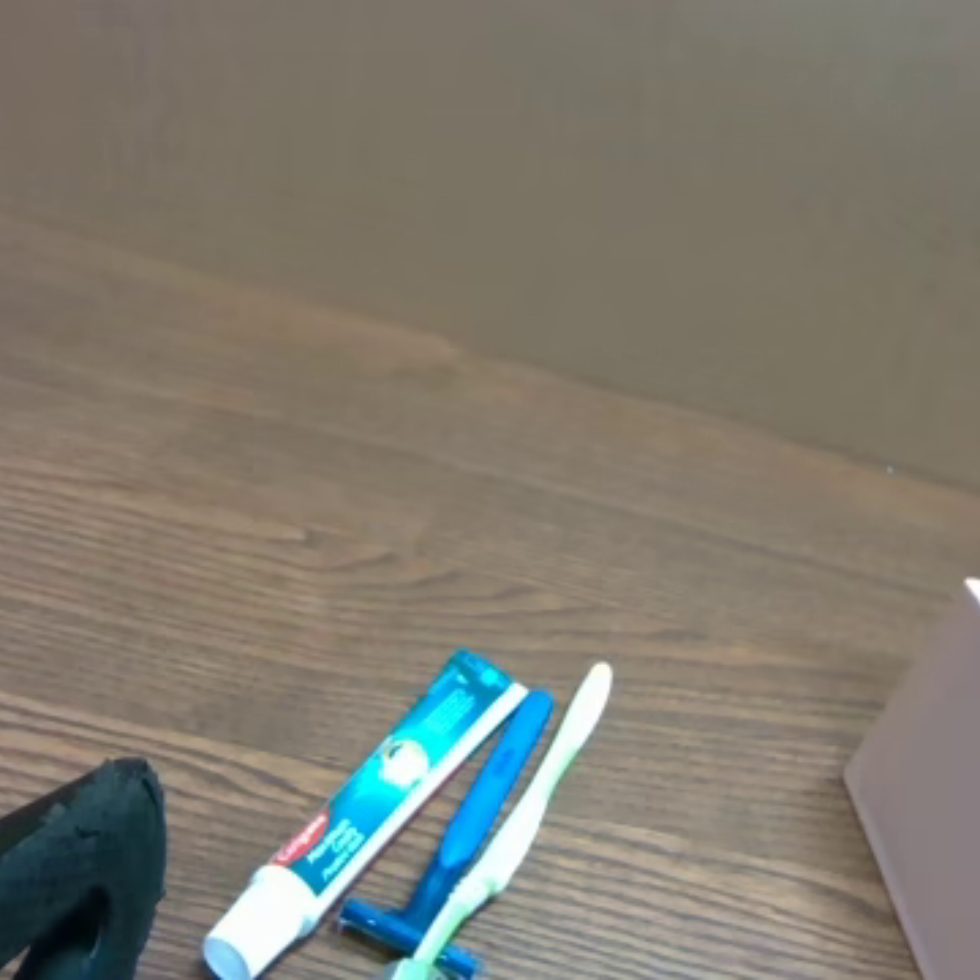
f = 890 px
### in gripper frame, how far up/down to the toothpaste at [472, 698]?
Move 133 mm down.

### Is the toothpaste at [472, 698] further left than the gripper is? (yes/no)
Yes

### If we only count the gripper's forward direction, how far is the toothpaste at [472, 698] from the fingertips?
181 mm or so.

